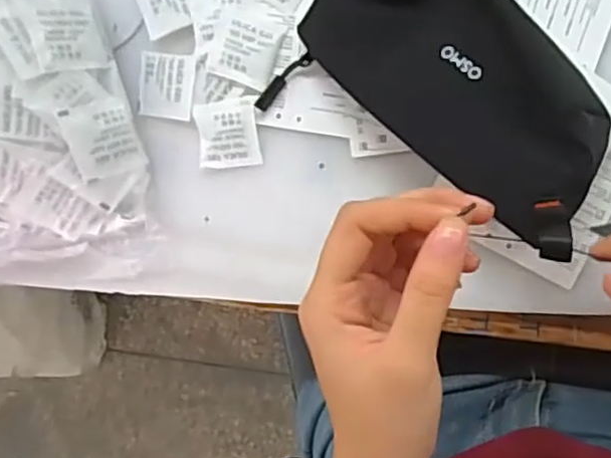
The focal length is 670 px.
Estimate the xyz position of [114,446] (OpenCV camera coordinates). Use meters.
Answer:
(-0.364, 0.432, 1.375)

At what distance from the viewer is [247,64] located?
0.43m

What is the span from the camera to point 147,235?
1.496 feet

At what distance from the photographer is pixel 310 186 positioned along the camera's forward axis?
423 millimetres

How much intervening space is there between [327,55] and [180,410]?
1.05 metres

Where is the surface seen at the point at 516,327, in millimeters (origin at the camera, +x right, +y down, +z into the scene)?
(128, 59, 382)

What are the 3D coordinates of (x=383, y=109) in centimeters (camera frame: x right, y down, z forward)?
(4.5, -6.5, 37.1)

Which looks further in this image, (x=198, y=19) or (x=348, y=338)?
(x=198, y=19)

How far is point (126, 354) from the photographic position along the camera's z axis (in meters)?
1.37

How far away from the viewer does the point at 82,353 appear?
53.73 inches

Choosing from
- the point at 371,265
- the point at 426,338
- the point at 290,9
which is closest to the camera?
the point at 426,338

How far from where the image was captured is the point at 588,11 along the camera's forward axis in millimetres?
364

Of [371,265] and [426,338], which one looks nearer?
[426,338]

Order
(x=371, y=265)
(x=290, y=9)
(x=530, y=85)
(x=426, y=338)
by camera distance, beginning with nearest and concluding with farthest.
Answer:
(x=426, y=338), (x=371, y=265), (x=530, y=85), (x=290, y=9)

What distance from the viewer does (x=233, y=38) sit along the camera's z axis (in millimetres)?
436

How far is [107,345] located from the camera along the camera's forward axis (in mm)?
1384

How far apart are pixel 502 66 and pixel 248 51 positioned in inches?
6.42

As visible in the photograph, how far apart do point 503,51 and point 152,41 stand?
0.744 feet

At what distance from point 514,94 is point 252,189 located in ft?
0.58

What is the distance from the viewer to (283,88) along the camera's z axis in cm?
43.0

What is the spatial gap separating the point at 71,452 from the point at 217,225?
1.13 m

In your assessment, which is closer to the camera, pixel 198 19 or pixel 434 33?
pixel 434 33

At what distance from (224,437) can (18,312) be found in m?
0.41
